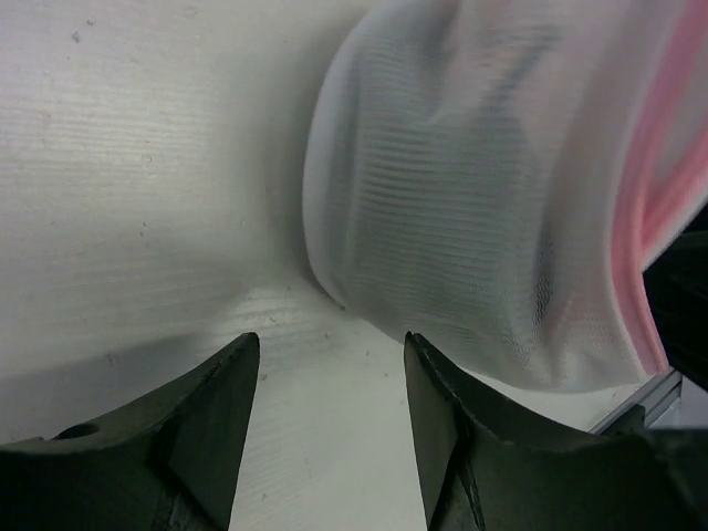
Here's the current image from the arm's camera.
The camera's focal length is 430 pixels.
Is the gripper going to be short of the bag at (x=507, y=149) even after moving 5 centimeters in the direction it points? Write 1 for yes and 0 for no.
0
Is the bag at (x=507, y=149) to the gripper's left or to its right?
Looks like right.
